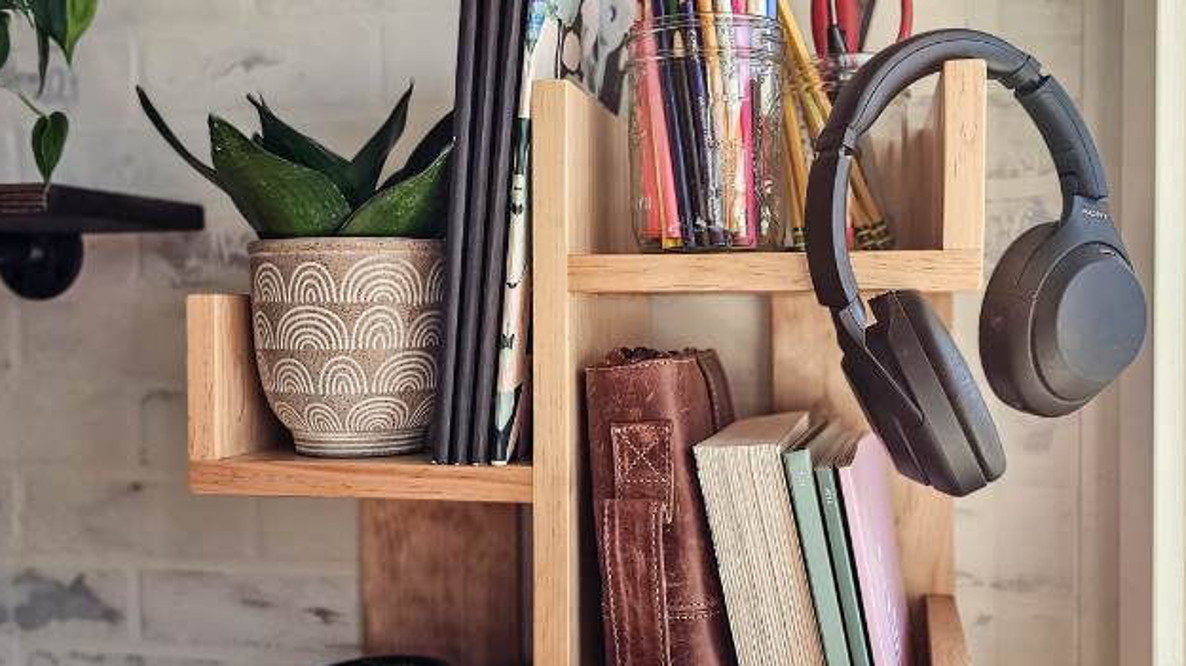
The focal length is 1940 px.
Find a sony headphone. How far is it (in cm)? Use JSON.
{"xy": [1027, 295], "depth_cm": 84.5}
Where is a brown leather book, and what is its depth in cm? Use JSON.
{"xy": [667, 611], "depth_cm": 92.8}
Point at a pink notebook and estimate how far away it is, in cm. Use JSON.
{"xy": [890, 642], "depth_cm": 93.0}
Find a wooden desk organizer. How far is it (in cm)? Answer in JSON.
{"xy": [568, 585], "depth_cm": 95.1}
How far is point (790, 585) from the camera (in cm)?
91.3
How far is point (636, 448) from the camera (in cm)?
92.8
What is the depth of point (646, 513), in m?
0.926
